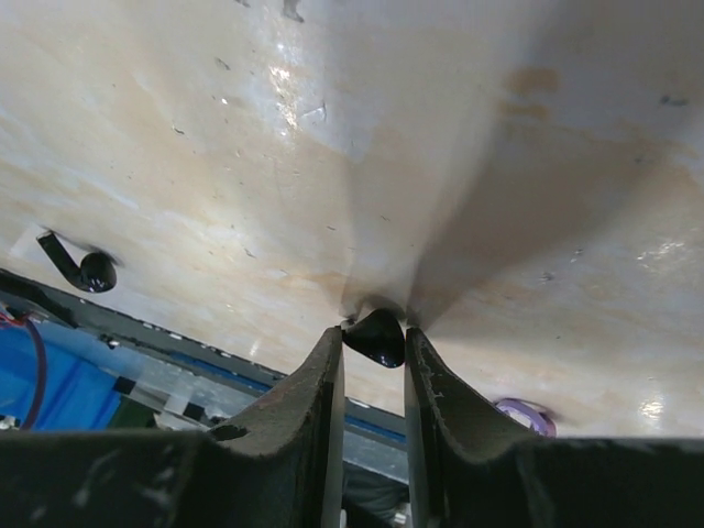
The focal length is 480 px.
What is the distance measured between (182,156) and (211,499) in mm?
82

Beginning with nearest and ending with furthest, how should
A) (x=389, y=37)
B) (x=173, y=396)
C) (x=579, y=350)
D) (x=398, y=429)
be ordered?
(x=389, y=37) < (x=579, y=350) < (x=398, y=429) < (x=173, y=396)

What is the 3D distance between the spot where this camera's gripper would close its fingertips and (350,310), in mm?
12

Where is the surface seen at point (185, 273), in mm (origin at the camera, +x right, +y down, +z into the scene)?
(-61, 4, 181)

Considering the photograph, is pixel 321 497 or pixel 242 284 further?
pixel 242 284

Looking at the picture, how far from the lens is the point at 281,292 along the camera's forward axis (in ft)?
0.529

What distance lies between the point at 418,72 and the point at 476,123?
11 millimetres

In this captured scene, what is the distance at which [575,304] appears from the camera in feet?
0.322

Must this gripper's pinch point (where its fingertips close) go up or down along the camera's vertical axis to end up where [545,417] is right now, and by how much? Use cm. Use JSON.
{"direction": "down", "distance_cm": 3.9}

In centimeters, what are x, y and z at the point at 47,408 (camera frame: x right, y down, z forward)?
(-42.0, 20.1, 69.0)

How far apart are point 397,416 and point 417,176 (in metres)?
0.248

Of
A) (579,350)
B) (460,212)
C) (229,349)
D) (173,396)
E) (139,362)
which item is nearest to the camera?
(460,212)

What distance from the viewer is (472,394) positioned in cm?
9.0

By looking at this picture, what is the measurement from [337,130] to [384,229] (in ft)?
0.093

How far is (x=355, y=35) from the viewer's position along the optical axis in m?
0.060

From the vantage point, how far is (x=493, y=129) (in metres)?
0.065

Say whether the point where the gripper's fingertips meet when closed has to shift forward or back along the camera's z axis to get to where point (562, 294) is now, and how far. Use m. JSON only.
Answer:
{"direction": "back", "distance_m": 0.052}

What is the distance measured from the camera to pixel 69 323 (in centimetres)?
37.6

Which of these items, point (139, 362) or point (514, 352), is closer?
point (514, 352)

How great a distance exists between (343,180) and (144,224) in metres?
0.086

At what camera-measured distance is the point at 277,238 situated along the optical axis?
0.123 m

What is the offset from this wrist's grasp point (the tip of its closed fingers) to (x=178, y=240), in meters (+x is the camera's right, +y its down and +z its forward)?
(-0.062, -0.029, 0.003)

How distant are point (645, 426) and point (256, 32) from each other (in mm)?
168

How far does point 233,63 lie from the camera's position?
73 millimetres

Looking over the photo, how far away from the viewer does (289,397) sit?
0.293 feet

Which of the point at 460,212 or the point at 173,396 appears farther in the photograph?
the point at 173,396

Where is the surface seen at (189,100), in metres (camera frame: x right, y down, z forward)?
(-0.028, -0.028, 0.085)
